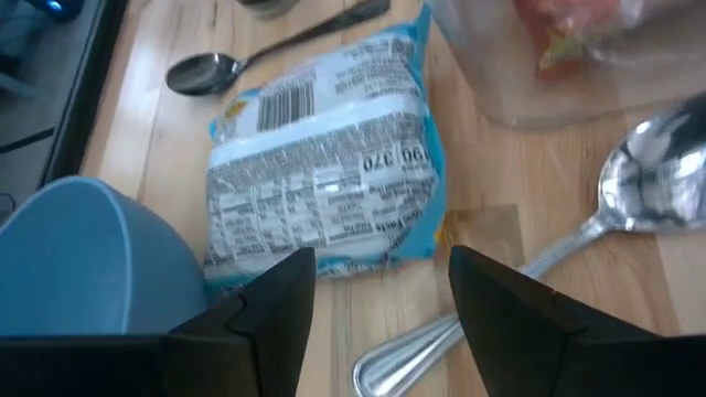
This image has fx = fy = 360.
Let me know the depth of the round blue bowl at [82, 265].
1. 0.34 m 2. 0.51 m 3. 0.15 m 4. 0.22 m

4

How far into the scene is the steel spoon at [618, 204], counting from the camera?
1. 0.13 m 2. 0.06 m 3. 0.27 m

1

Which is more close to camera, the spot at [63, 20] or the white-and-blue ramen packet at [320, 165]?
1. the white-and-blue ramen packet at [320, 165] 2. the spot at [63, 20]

1

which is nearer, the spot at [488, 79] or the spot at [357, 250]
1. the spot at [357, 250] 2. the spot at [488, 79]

1

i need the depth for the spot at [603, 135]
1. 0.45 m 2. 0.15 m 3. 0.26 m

2

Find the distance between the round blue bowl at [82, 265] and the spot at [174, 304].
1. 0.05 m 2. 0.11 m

2

